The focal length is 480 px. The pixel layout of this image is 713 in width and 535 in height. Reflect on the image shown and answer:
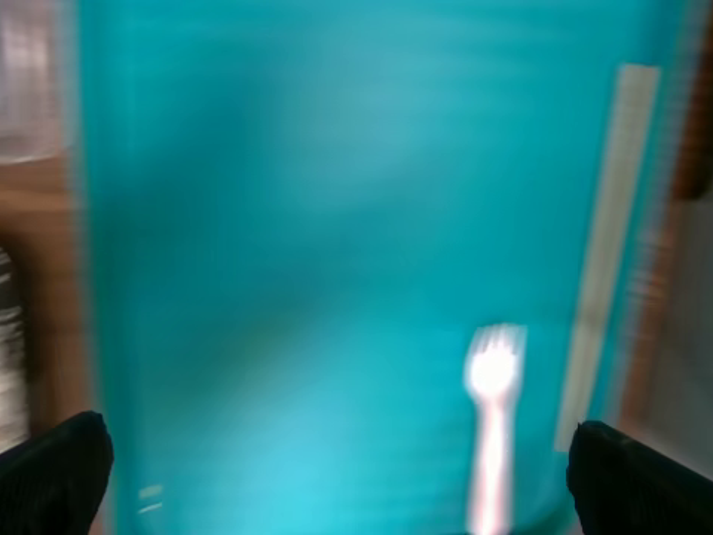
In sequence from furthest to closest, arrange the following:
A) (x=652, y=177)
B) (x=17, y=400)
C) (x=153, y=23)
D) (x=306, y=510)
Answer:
(x=306, y=510) → (x=652, y=177) → (x=17, y=400) → (x=153, y=23)

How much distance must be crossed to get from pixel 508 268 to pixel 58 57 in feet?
0.836

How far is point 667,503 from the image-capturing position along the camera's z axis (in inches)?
2.74

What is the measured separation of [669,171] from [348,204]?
19.0 centimetres

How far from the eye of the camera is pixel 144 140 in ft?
0.777

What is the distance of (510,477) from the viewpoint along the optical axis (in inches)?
12.67

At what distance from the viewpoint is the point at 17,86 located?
8.61 inches

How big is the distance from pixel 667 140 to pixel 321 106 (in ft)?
0.648

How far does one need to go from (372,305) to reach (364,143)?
90 millimetres

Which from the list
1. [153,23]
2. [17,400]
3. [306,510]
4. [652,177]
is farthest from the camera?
[306,510]

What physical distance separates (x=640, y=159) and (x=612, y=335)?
0.346ft

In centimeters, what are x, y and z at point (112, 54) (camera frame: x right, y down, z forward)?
(-11.5, -10.1, 22.3)

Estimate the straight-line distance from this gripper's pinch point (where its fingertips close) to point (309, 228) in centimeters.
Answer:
17.5

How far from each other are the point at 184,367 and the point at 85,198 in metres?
0.105

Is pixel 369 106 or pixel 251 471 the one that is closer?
pixel 369 106

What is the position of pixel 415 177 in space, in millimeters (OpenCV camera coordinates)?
(31, -48, 261)

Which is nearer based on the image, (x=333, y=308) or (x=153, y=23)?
(x=153, y=23)

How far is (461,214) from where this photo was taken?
0.886ft

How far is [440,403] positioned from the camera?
30.0cm

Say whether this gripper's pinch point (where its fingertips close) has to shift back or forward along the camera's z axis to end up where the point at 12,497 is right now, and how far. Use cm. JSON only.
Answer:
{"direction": "back", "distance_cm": 2.9}

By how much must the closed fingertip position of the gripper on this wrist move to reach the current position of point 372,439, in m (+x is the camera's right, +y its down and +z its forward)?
(0.013, 0.073, 0.205)

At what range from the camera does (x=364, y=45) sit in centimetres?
24.0

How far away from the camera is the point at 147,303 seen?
0.259 m

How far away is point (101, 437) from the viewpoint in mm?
92

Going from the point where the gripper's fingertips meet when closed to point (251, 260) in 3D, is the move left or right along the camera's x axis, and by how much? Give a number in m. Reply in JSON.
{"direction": "left", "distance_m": 0.053}

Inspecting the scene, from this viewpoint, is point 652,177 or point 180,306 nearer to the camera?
point 180,306

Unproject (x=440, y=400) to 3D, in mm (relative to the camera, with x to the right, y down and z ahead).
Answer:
(52, 82, 299)
